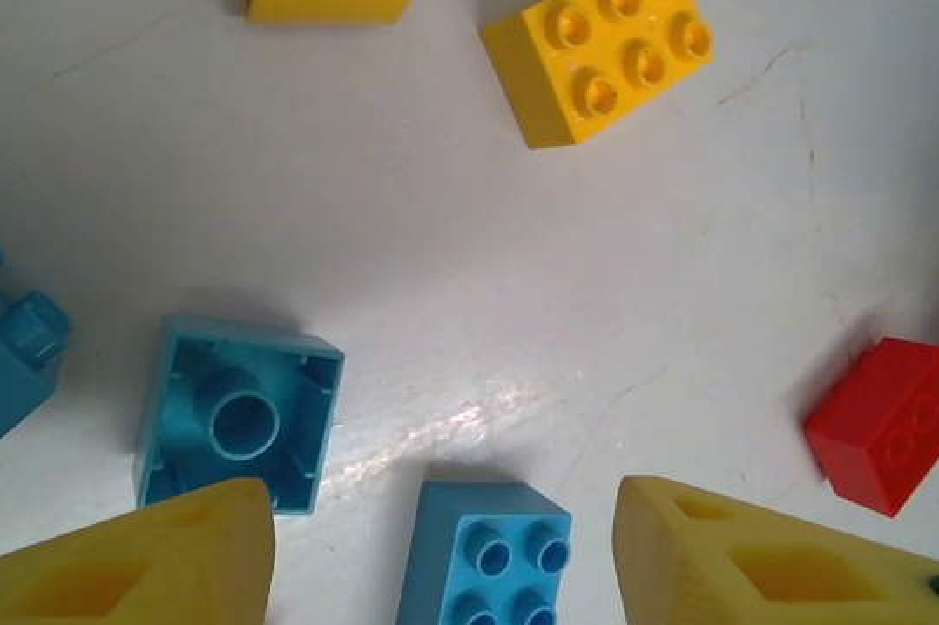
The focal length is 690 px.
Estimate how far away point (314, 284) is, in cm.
14.9
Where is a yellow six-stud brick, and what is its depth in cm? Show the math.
Pixel: (614, 37)
Edge pixels: (507, 97), (696, 3)
Apparent span = √((696 − 507)² + (97 − 3)²) = 211 px
Physical span ≈ 5.1 cm
Depth = focal length × physical span ÷ apparent span = 690 × 5.1 ÷ 211 = 16.7 cm
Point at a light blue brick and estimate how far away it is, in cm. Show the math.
Pixel: (481, 582)
Edge pixels: (406, 570), (557, 598)
Apparent span = √((557 − 406)² + (598 − 570)²) = 154 px
Physical span ≈ 3.6 cm
Depth = focal length × physical span ÷ apparent span = 690 × 3.6 ÷ 154 = 16.1 cm
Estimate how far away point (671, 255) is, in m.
0.193
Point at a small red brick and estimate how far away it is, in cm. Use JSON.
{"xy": [887, 425], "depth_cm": 20.9}
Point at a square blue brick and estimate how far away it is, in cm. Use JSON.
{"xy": [241, 418], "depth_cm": 12.8}
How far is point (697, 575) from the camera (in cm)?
6.6
